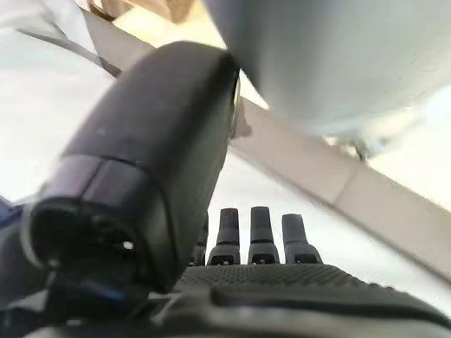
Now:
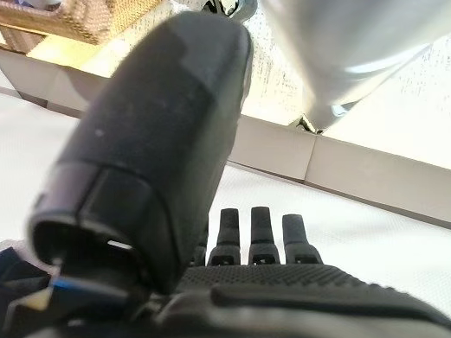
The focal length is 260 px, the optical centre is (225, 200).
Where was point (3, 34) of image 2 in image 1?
out of view
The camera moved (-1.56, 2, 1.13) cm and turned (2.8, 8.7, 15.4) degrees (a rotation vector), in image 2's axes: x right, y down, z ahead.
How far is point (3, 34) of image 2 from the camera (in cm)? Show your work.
Match in image 1: out of view, so can't triangulate
Depth by eye ≈ 51.8 cm
